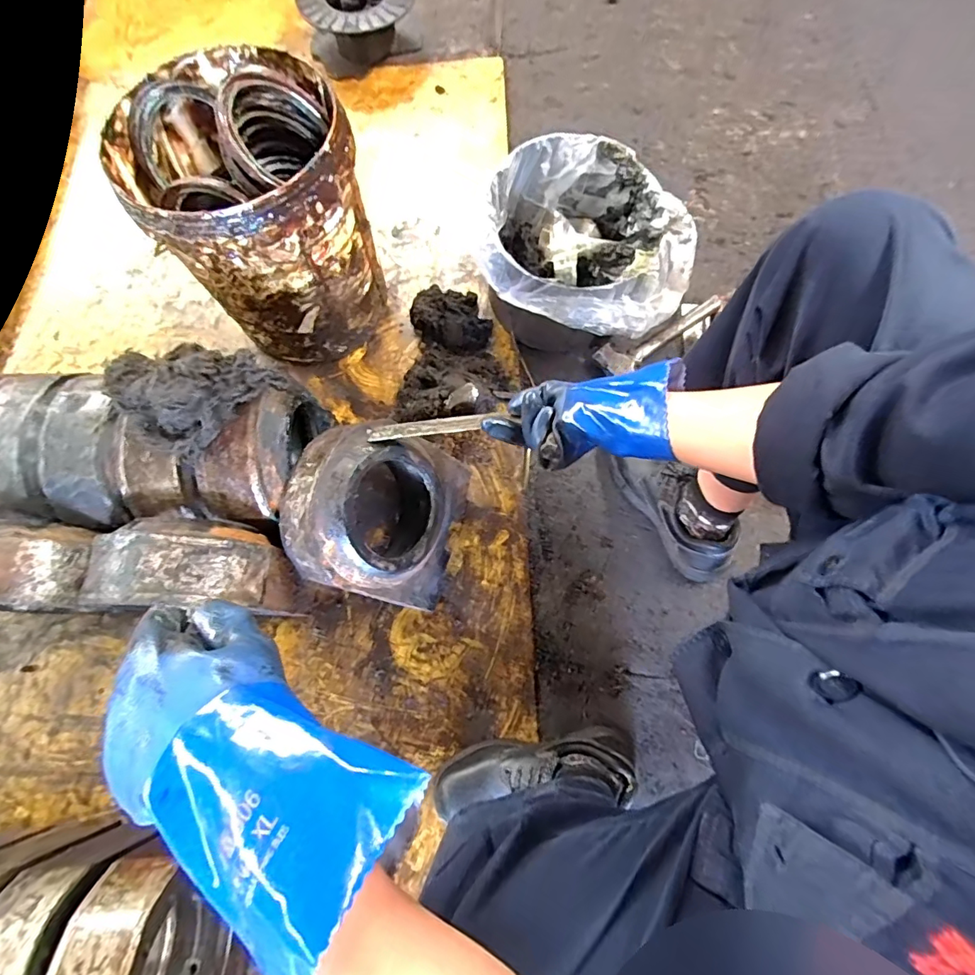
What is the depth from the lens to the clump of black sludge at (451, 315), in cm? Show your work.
Edge pixels: (410, 322), (492, 322)
Physical size parallel to the image plane ≈ 15.0 cm
Apparent size = 492 - 410 = 82 px
Focal length ≈ 490 px
Depth = focal length * physical size / apparent size = 490 * 15.0 / 82 = 89.6 cm
